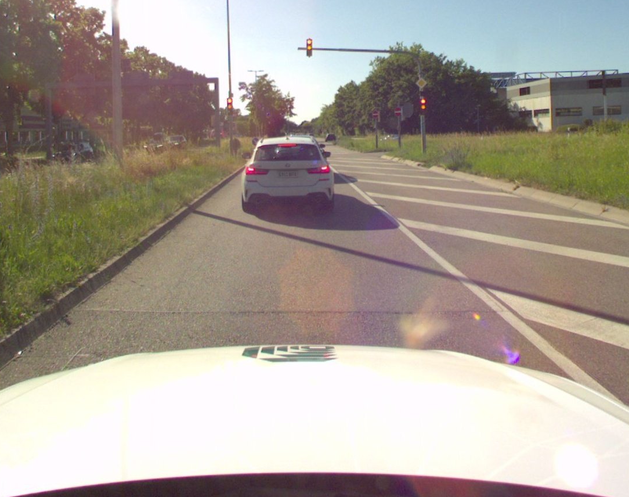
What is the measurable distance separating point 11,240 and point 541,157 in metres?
15.8

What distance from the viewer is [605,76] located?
76314mm

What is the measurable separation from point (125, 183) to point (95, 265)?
6656mm

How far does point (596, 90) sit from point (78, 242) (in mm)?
84492

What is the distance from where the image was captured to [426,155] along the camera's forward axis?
26212mm

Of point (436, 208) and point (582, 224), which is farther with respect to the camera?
point (436, 208)

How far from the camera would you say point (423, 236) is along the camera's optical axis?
8496 mm

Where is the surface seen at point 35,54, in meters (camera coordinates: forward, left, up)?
(41.02, 22.00, 14.74)

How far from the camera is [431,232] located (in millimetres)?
8755

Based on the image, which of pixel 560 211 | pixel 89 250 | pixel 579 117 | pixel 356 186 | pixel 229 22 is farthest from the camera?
pixel 579 117

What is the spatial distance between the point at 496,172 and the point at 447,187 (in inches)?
86.8

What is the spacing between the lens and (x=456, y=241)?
8.03 meters

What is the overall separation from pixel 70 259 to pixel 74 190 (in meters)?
4.28

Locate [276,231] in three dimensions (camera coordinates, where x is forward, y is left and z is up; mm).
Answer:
(8875, 618, 269)

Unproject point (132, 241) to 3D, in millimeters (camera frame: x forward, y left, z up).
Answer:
(7596, 2483, 97)

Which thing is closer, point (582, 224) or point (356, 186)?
point (582, 224)

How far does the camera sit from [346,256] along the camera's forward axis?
23.4ft

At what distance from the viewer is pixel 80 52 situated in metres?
50.2

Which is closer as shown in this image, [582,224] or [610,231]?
[610,231]

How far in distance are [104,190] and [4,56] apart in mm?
30485

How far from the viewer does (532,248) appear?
755 cm

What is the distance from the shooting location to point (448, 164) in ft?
68.4

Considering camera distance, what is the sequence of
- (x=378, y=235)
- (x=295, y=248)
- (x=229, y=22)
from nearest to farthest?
(x=295, y=248) < (x=378, y=235) < (x=229, y=22)
